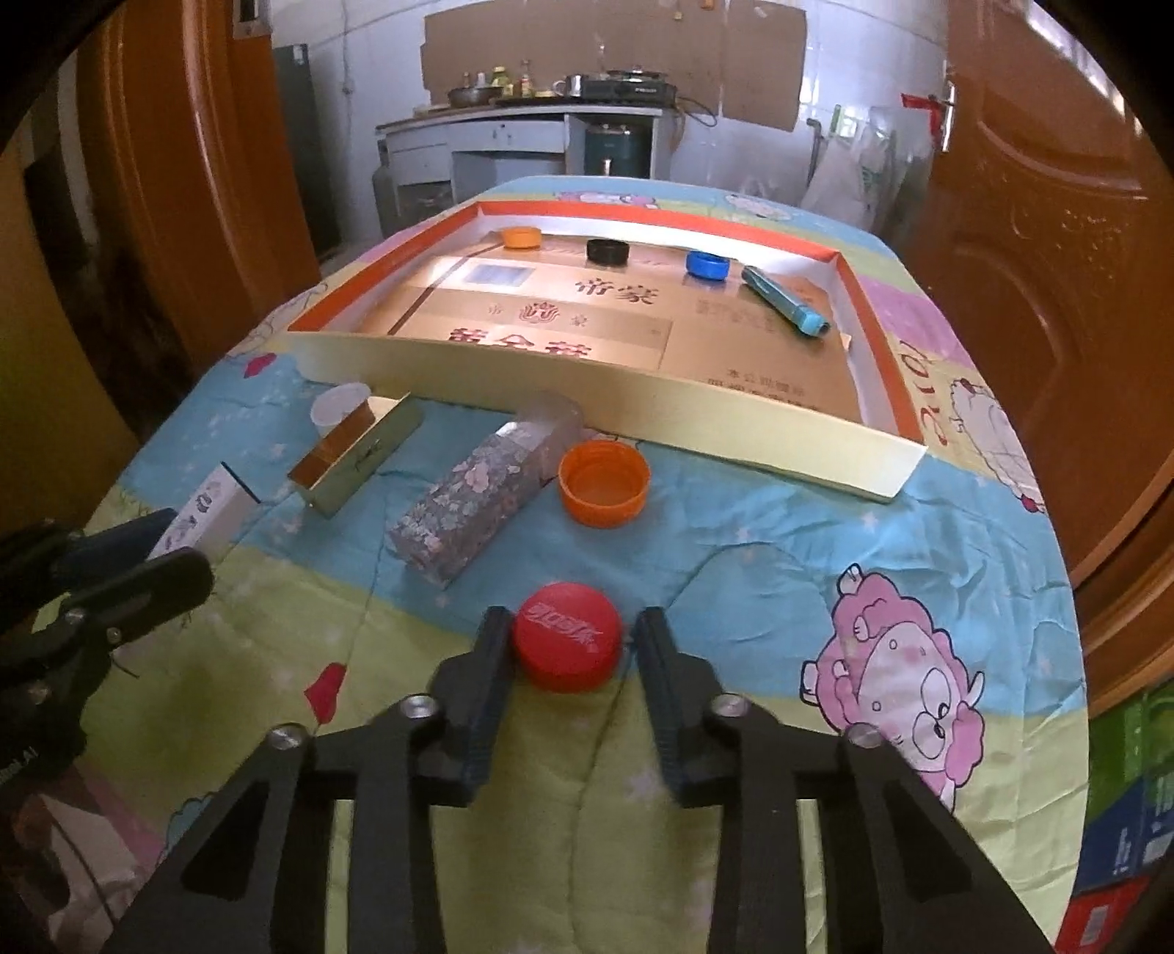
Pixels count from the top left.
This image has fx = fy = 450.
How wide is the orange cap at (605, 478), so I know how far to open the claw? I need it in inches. ~1.2 in
